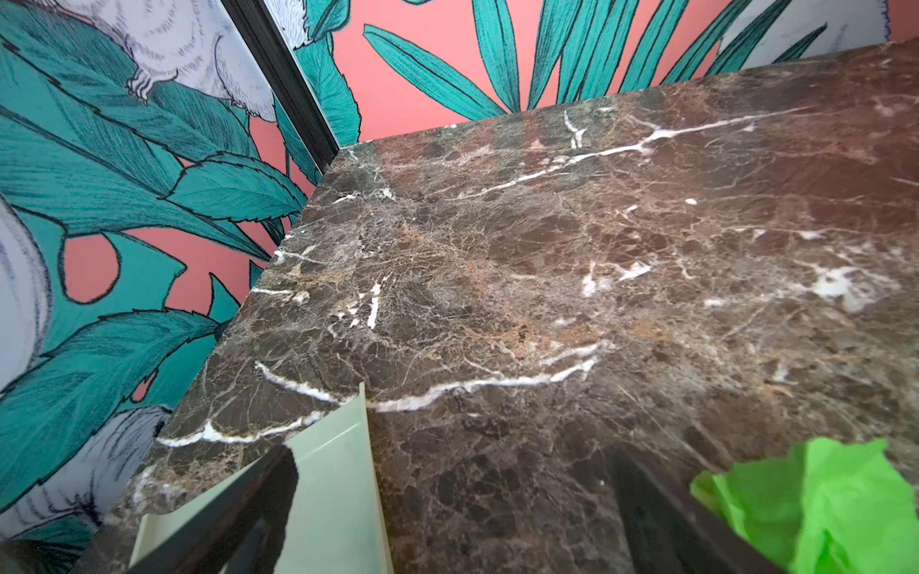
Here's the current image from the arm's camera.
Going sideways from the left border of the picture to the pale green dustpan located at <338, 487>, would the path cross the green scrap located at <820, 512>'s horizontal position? no
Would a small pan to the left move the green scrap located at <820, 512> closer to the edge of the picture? yes
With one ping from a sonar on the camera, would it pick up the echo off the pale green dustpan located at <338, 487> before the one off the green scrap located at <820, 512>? no
